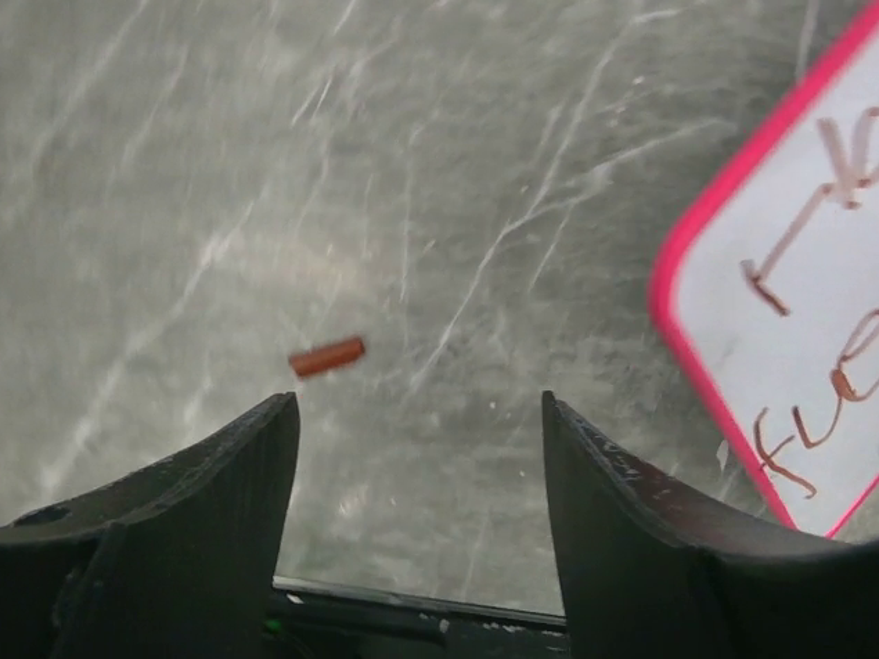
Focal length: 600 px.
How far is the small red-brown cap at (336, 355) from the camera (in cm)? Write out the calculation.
Actual size ≈ 4.1 cm
Opposite edges: (293, 369), (364, 346)
Size in pixels = √((364 − 293)² + (369 − 346)²) = 75 px
Distance = focal length × actual size / size in pixels = 600 × 4.1 / 75 = 32.8 cm
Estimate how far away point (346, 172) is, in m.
0.333
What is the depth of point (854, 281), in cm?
23.6
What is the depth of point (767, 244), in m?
0.195
